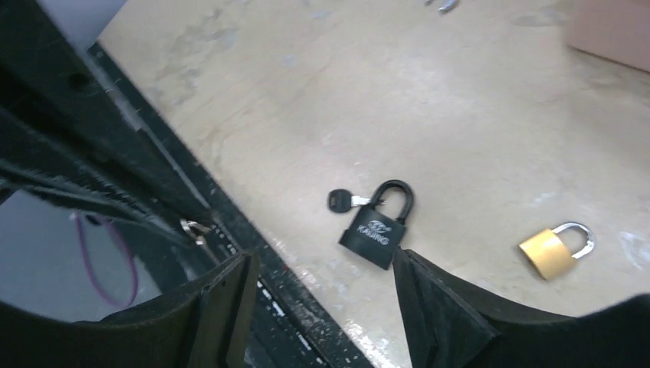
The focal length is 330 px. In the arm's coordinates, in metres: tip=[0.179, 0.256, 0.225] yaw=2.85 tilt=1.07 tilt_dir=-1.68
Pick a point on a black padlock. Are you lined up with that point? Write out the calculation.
Black padlock: at (373, 235)
Spot straight below the gripper: (393, 256)
Gap right in the image ≈ -0.015 m
Gap up in the image ≈ 0.019 m
Image right, in the arm's axes = (cos(yaw), sin(yaw)) = (cos(2.85), sin(2.85)) = (-0.958, 0.287)
Image up, in the arm's axes = (-sin(yaw), cos(yaw)) = (-0.287, -0.958)
Move = gap right * image right + gap up * image up = -0.015 * (-0.958, 0.287) + 0.019 * (-0.287, -0.958) = (0.009, -0.023) m
New position = tip + move = (0.179, 0.256) + (0.009, -0.023) = (0.188, 0.233) m
Length of the move = sqrt(0.009^2 + (-0.023)^2) = 0.025 m
Lined up (within 0.02 m)? 0.025 >= 0.02, so no
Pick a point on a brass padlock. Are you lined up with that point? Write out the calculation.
Brass padlock: at (545, 249)
Spot straight below the gripper: (393, 256)
Gap right in the image ≈ 0.136 m
Gap up in the image ≈ 0.004 m
Image right, in the arm's axes = (cos(yaw), sin(yaw)) = (cos(2.85), sin(2.85)) = (-0.958, 0.287)
Image up, in the arm's axes = (-sin(yaw), cos(yaw)) = (-0.287, -0.958)
Move = gap right * image right + gap up * image up = 0.136 * (-0.958, 0.287) + 0.004 * (-0.287, -0.958) = (-0.131, 0.035) m
New position = tip + move = (0.179, 0.256) + (-0.131, 0.035) = (0.048, 0.291) m
Length of the move = sqrt((-0.131)^2 + 0.035^2) = 0.136 m
Lined up (within 0.02 m)? 0.136 >= 0.02, so no
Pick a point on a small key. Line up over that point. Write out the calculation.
Small key: at (342, 201)
Spot straight below the gripper: (393, 256)
Gap right in the image ≈ -0.054 m
Gap up in the image ≈ 0.060 m
Image right, in the arm's axes = (cos(yaw), sin(yaw)) = (cos(2.85), sin(2.85)) = (-0.958, 0.287)
Image up, in the arm's axes = (-sin(yaw), cos(yaw)) = (-0.287, -0.958)
Move = gap right * image right + gap up * image up = -0.054 * (-0.958, 0.287) + 0.060 * (-0.287, -0.958) = (0.035, -0.073) m
New position = tip + move = (0.179, 0.256) + (0.035, -0.073) = (0.214, 0.183) m
Length of the move = sqrt(0.035^2 + (-0.073)^2) = 0.081 m
Lined up before the move (within 0.02 m)? 0.081 >= 0.02, so no
